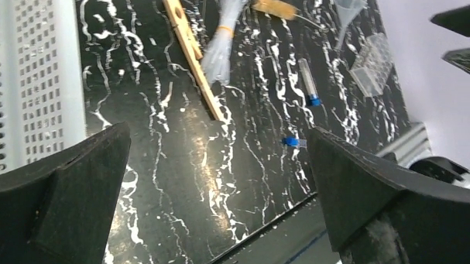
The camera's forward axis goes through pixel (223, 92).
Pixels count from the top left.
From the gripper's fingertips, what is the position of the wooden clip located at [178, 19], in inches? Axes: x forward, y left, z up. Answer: [9.8, 2.3, 4.5]
